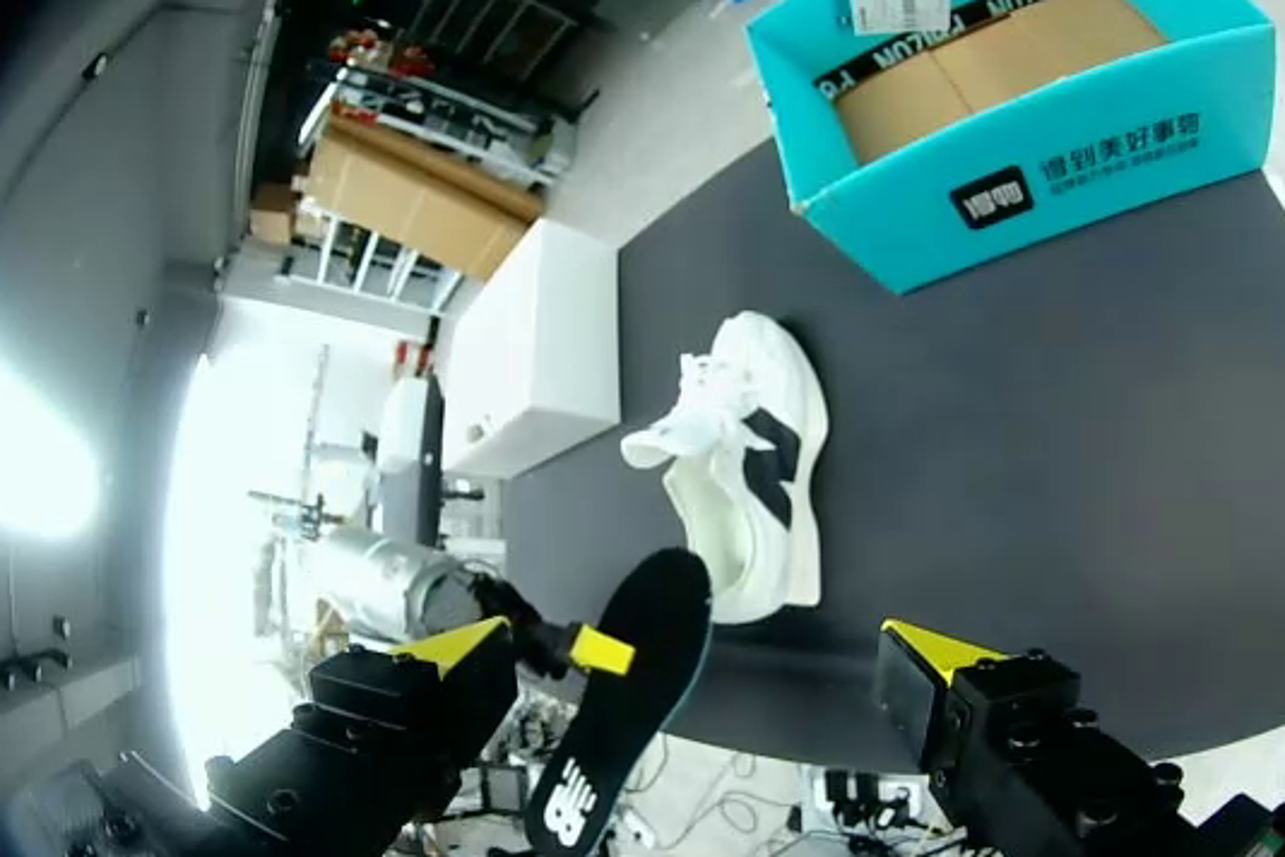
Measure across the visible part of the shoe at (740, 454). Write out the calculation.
Physical size ~ 24.9 cm
Edge pixels: (686, 356), (819, 596)
Size in pixels = sqrt((819 - 686)**2 + (596 - 356)**2) = 274 px
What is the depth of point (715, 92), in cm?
204.1
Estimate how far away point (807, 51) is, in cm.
41.2
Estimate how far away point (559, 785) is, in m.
0.280
